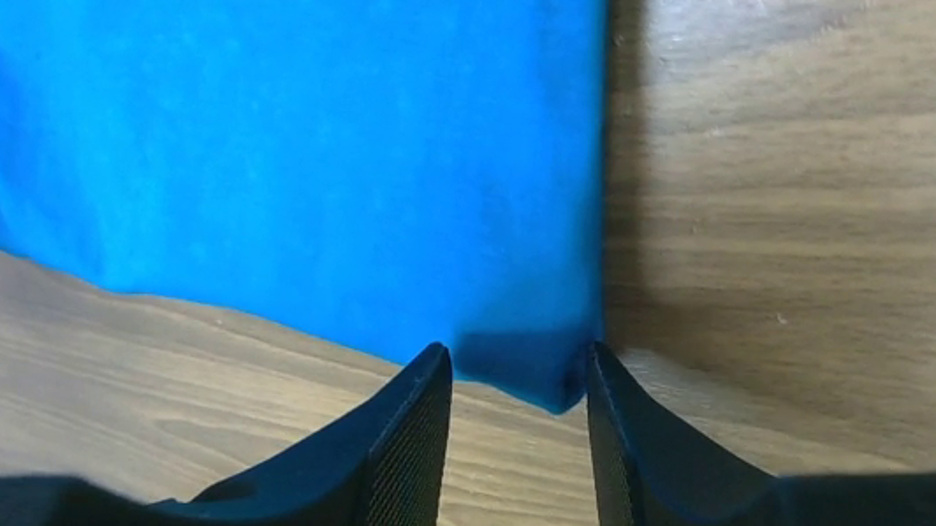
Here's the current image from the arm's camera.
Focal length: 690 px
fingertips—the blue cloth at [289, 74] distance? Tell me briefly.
The blue cloth lies roughly 3.2 in from the fingertips.
